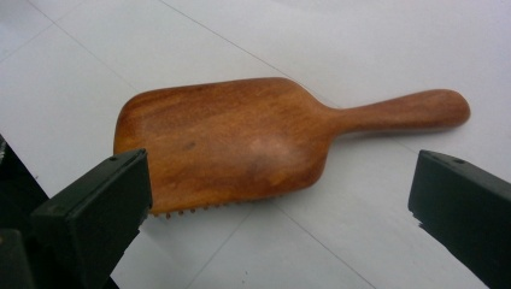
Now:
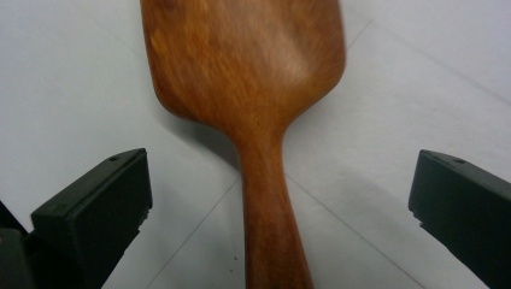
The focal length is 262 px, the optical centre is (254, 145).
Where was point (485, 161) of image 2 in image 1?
hidden
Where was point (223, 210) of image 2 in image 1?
[237, 237]
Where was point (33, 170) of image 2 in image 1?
hidden
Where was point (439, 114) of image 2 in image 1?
[388, 170]
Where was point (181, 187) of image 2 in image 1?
[207, 220]
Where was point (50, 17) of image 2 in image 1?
[118, 99]
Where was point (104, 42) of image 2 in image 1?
hidden
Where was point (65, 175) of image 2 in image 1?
hidden
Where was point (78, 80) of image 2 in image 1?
hidden
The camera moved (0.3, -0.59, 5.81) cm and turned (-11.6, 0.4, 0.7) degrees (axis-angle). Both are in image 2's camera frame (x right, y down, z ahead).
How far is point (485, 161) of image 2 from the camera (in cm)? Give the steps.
In image 1: hidden, so can't triangulate
Depth: about 12.0 cm
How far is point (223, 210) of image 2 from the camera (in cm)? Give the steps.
In image 1: (237, 237)
Lens distortion: small
Without the rotation = (237, 237) rotated by (11.6, -0.4, -0.7) degrees = (237, 181)
Disparity in y = 181 - 210 = -29 px
Pixels from centre = 181 - 145 = 36 px
Depth = (focal length * move down - pixels from centre * move ahead) / disparity = (262 * (-0.59) - 36 * 5.81) / (-29) = (-154.58 - 209.16) / (-29) = -363.74 / (-29) = 12.5 cm
